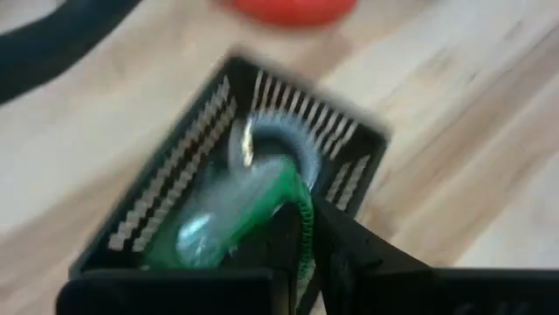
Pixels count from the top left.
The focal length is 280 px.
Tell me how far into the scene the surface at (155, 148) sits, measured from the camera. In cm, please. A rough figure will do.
21cm, roughly.

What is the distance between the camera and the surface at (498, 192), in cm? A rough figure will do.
Close to 23cm.

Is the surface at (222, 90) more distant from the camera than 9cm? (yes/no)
Yes

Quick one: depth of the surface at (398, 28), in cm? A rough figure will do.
That's 27cm.

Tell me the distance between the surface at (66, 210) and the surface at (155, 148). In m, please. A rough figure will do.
Roughly 0.07m.

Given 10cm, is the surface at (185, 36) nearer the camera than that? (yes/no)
No

